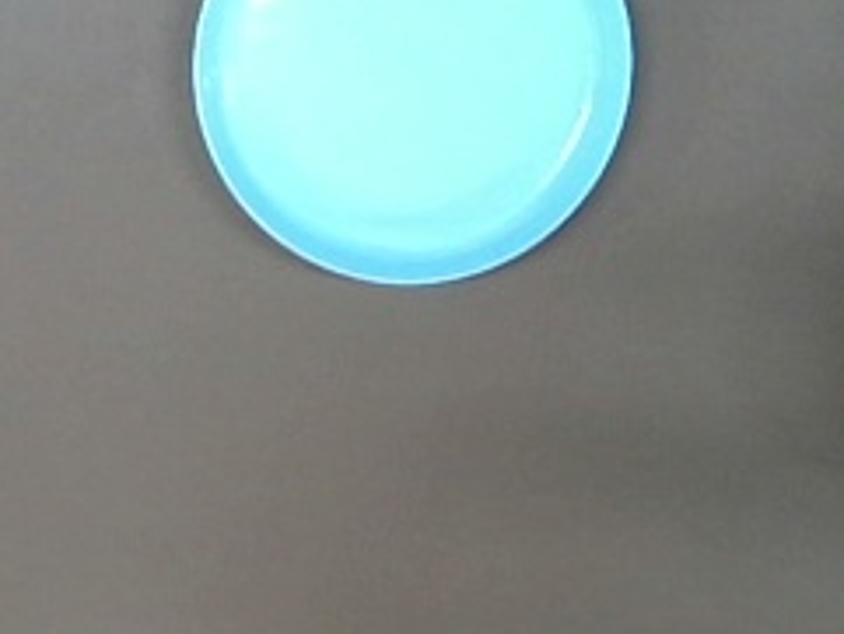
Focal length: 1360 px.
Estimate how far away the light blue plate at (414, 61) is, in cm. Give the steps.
True size ≈ 18.6 cm
Edge pixels: (194, 64), (632, 64)
Apparent size = 632 - 194 = 438 px
Depth = focal length * true size / apparent size = 1360 * 18.6 / 438 = 57.8 cm
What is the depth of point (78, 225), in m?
0.625
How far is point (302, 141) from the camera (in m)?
0.600
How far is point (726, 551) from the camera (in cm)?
62.0
